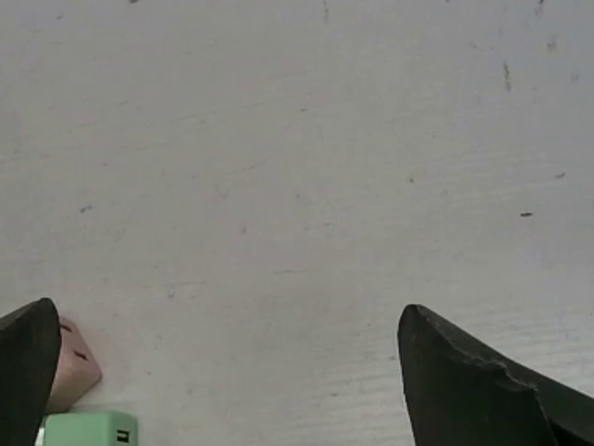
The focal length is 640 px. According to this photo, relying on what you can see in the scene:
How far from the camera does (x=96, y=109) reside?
1.208ft

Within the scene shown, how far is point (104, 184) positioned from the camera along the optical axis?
34.6 cm

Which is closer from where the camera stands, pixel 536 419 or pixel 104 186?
pixel 536 419

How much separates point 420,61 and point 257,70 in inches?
3.36

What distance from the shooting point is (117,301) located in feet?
1.032

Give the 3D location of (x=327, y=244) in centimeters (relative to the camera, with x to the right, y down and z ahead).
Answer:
(1.4, 1.0, 29.4)

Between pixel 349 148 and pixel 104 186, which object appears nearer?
pixel 349 148

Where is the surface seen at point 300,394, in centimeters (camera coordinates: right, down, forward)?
(0.1, 7.4, 27.1)

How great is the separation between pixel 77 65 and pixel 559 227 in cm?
28.8

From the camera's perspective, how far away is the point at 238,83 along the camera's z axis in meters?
0.345

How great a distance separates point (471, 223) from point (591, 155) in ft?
0.185

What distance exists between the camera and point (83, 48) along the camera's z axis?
39.2cm

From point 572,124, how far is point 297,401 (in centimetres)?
16.8

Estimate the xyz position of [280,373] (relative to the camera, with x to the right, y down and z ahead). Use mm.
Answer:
(-7, 66, 277)

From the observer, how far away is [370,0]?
0.341 metres

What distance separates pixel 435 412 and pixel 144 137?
26.7 centimetres

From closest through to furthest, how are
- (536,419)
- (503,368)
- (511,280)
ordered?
(536,419) < (503,368) < (511,280)

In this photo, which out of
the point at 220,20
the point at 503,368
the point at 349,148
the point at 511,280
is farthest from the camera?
the point at 220,20

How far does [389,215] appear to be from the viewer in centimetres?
29.1

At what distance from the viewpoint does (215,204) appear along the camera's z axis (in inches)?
12.60

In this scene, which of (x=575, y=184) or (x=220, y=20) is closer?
(x=575, y=184)

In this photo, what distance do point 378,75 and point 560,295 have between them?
0.446 ft

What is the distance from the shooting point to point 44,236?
1.130 feet
